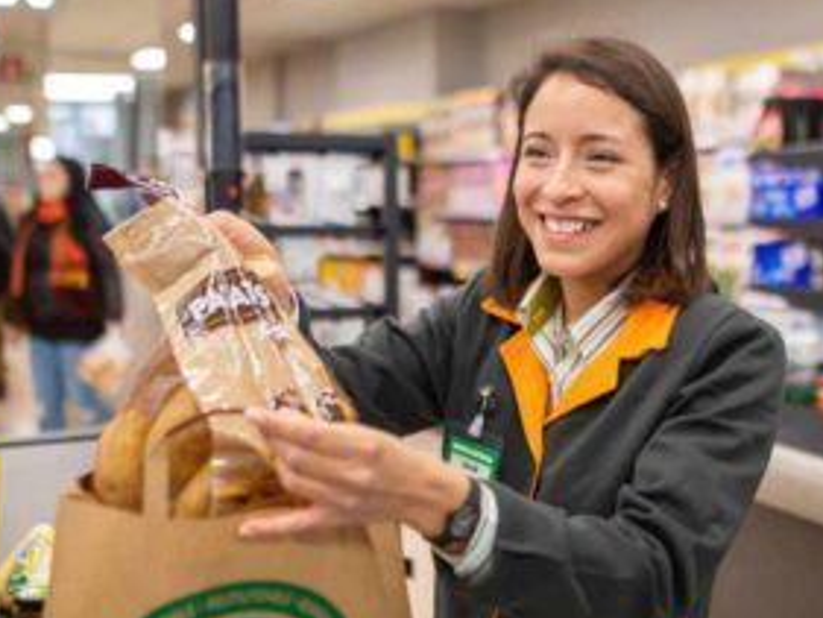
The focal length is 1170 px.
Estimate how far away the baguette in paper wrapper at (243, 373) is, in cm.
112.9
